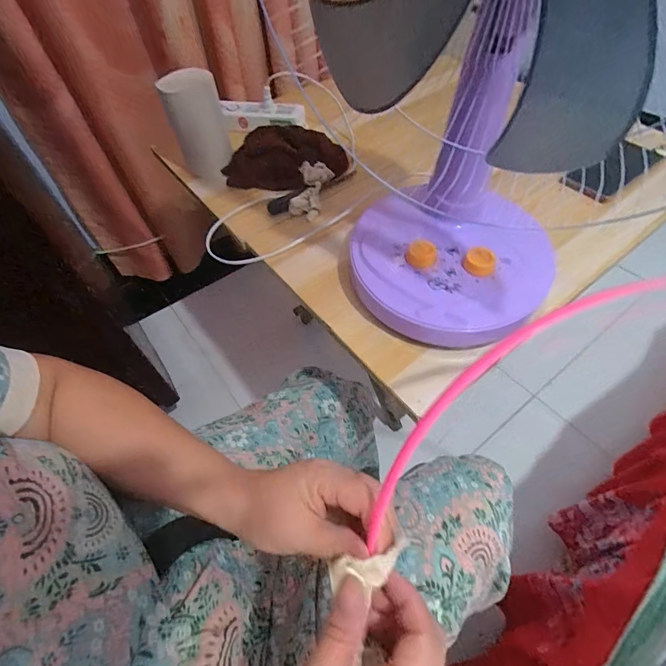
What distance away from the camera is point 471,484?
0.370 meters

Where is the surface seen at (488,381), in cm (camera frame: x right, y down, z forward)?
(37.8, 11.8, 91.2)

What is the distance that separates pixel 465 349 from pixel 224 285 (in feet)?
2.833

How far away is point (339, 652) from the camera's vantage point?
7.50 inches

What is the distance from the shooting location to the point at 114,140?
84.7 centimetres

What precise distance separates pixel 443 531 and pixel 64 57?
1.042 meters

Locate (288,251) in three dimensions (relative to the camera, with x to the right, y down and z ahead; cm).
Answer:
(-6.0, -11.1, 51.0)

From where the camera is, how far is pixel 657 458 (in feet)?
2.008

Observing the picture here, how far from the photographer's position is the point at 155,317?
1.164m

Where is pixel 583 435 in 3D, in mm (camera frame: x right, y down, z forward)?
(585, 240, 874)

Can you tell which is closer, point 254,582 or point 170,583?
point 170,583

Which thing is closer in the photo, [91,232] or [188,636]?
[188,636]

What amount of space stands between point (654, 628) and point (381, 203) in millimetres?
512

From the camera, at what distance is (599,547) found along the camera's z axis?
20.80 inches

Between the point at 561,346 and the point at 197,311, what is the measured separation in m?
1.046

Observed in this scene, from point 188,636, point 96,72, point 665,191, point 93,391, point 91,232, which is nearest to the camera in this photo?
point 188,636

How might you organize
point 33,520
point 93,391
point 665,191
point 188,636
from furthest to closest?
point 665,191 > point 93,391 > point 188,636 > point 33,520

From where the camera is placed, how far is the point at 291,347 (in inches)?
43.77

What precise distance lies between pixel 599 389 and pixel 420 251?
0.835 m

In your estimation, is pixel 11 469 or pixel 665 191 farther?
pixel 665 191

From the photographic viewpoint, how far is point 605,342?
1.027 m

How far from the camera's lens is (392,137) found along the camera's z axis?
660mm

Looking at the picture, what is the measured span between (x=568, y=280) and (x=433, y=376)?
0.691 feet
